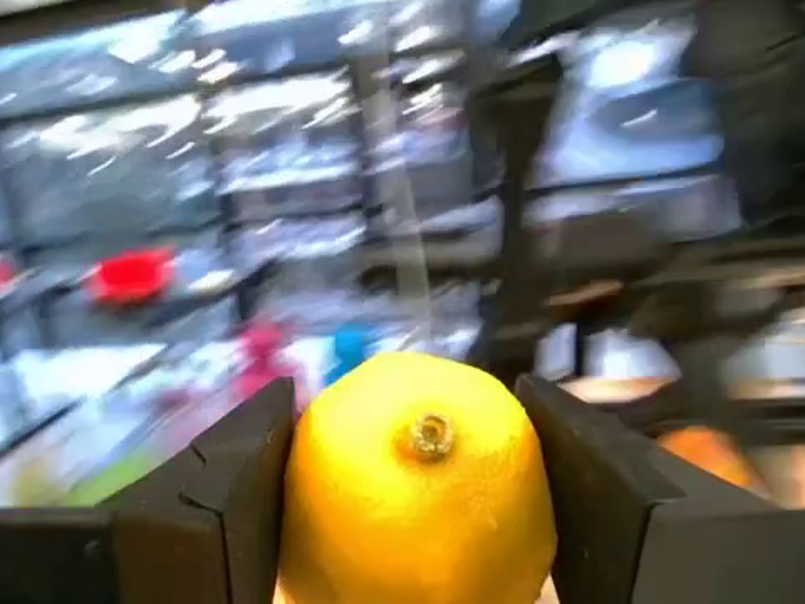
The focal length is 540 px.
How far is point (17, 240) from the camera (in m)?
3.182
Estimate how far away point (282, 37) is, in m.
2.641
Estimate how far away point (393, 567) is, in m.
0.075
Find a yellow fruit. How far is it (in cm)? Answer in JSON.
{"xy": [420, 522], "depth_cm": 7.6}
